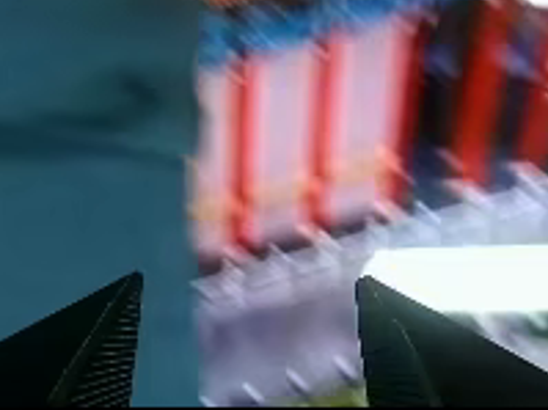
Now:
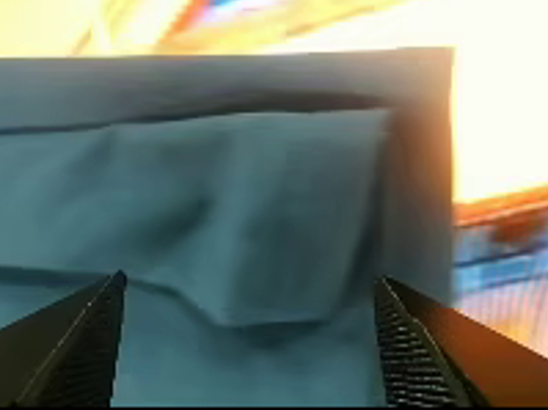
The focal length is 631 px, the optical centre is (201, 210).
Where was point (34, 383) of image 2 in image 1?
on the gripper
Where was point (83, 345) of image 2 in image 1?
on the gripper
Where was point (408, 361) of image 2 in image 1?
on the gripper
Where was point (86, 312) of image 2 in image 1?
on the gripper
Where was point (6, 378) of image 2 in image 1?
on the gripper
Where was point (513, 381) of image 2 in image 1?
on the gripper
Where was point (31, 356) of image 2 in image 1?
on the gripper
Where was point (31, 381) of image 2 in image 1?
on the gripper
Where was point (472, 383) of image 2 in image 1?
on the gripper
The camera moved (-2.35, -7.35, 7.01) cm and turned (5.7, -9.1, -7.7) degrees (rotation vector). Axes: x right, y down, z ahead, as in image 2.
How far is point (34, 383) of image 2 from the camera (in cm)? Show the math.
Same point in image 1: it moves with the camera, so can't triangulate
Depth by eye ≈ 12.2 cm
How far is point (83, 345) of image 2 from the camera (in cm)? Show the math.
Same point in image 1: it moves with the camera, so can't triangulate
Depth by eye ≈ 13.9 cm
